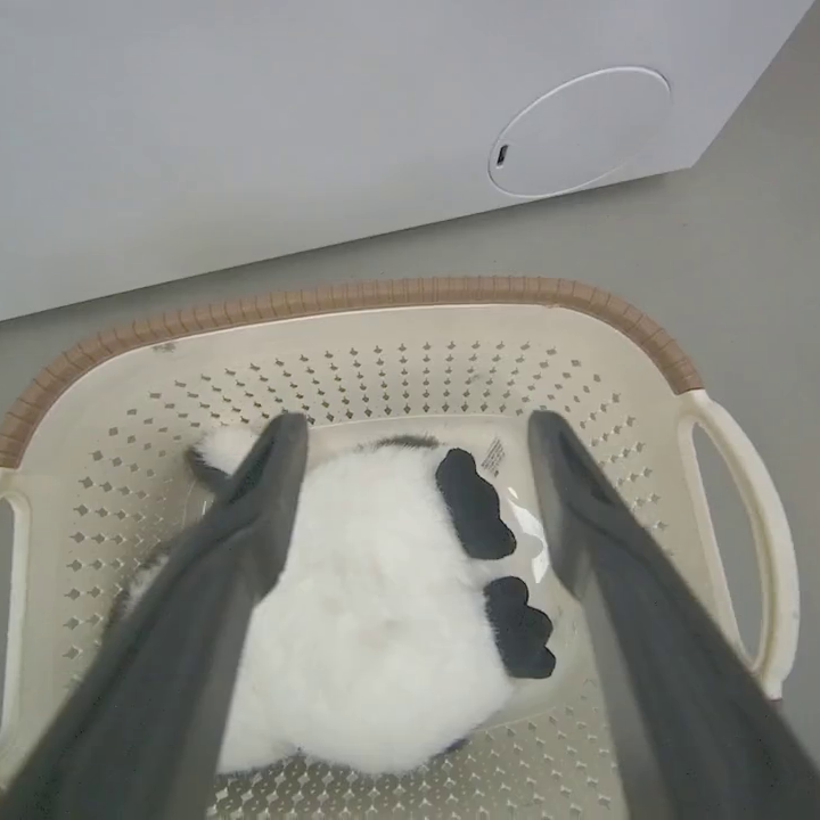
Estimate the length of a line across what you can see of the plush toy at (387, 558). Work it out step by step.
Actual span ≈ 14.5 cm
Edge pixels: (386, 772), (388, 438)
Span in pixels = sqrt((388 - 386)^2 + (772 - 438)^2) = 334 px
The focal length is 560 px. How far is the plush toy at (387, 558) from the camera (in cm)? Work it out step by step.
Depth = focal length * actual span / span in pixels = 560 * 14.5 / 334 = 24.3 cm
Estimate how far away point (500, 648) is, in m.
0.239
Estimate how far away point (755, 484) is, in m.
0.200
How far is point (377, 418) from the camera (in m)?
0.361
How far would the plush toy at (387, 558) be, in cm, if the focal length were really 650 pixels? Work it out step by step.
Depth = focal length * actual span / span in pixels = 650 * 14.5 / 334 = 28.2 cm
